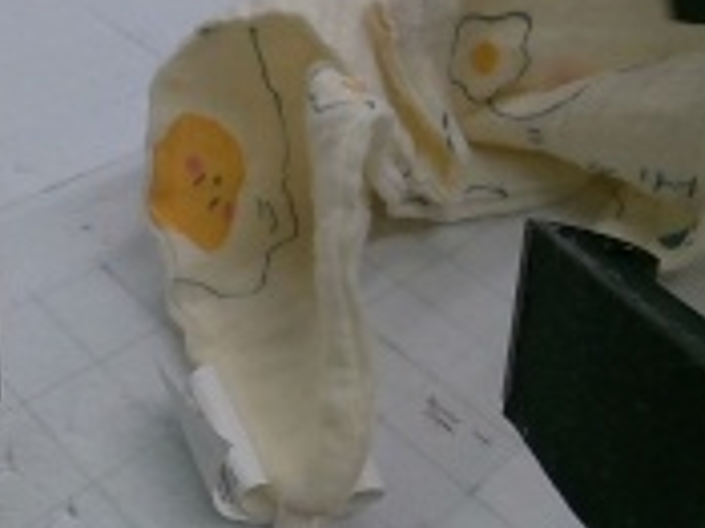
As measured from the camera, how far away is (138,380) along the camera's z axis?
18.3 centimetres

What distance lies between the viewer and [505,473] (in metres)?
0.192

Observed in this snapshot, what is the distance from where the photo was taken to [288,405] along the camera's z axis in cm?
17.4

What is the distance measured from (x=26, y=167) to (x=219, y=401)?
0.328ft

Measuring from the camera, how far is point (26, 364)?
0.178 metres

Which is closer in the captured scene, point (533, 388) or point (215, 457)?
point (533, 388)

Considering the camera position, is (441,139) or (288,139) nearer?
(288,139)

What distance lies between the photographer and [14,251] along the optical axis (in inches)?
7.96

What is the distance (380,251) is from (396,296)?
0.017 m

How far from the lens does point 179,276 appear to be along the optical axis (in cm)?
19.4

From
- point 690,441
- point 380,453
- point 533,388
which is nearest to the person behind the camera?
point 690,441

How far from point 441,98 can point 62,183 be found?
107 mm

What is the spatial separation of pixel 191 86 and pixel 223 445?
0.080 m

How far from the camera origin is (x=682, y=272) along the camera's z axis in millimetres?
266

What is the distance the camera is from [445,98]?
0.251m

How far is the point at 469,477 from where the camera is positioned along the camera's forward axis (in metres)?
0.189

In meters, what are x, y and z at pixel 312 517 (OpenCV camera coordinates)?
(-0.008, 0.046, 0.163)

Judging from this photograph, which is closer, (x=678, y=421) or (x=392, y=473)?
(x=678, y=421)

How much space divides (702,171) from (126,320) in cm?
16.0

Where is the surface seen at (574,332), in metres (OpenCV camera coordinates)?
(0.022, 0.007, 0.097)

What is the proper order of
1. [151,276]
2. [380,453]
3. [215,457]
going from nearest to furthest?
[215,457] < [380,453] < [151,276]

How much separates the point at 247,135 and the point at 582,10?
0.113 m

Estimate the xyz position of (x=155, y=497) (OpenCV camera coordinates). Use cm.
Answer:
(-3.7, 4.4, 16.4)
